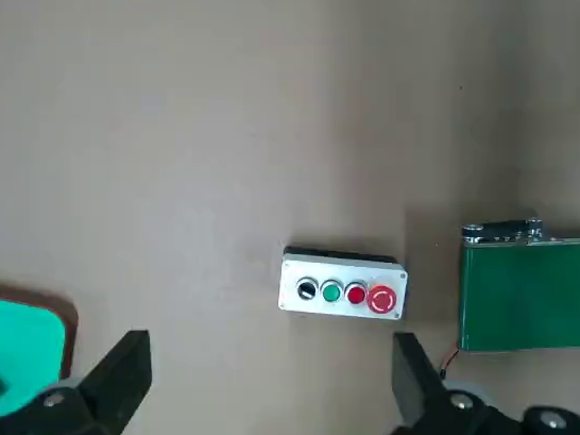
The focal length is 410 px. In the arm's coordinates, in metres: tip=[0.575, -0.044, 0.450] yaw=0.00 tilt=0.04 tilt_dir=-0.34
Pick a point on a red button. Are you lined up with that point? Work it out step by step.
Red button: at (382, 297)
Going straight down, the gripper lands at: (284, 196)
Offset right in the image ~ 0.128 m
Offset up in the image ~ -0.124 m
Image right, in the arm's axes = (cos(yaw), sin(yaw)) = (cos(0.00), sin(0.00)) = (1.000, 0.000)
Image up, in the arm's axes = (-sin(yaw), cos(yaw)) = (0.000, 1.000)
Move = offset right * image right + offset up * image up = 0.128 * (1.000, 0.000) + (-0.124) * (0.000, 1.000) = (0.128, -0.124) m
Goal = tip + move = (0.575, -0.044) + (0.128, -0.124) = (0.703, -0.168) m
Length of the move = sqrt(0.128**2 + (-0.124)**2) = 0.178 m
Lined up (within 0.02 m)? 0.178 >= 0.02, so no
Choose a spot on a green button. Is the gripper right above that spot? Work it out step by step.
Green button: at (330, 289)
Going straight down, the gripper lands at: (284, 196)
Offset right in the image ~ 0.060 m
Offset up in the image ~ -0.116 m
Image right, in the arm's axes = (cos(yaw), sin(yaw)) = (cos(0.00), sin(0.00)) = (1.000, 0.000)
Image up, in the arm's axes = (-sin(yaw), cos(yaw)) = (0.000, 1.000)
Move = offset right * image right + offset up * image up = 0.060 * (1.000, 0.000) + (-0.116) * (0.000, 1.000) = (0.060, -0.116) m
Goal = tip + move = (0.575, -0.044) + (0.060, -0.116) = (0.635, -0.160) m
Length of the move = sqrt(0.060**2 + (-0.116)**2) = 0.131 m
Lined up (within 0.02 m)? 0.131 >= 0.02, so no
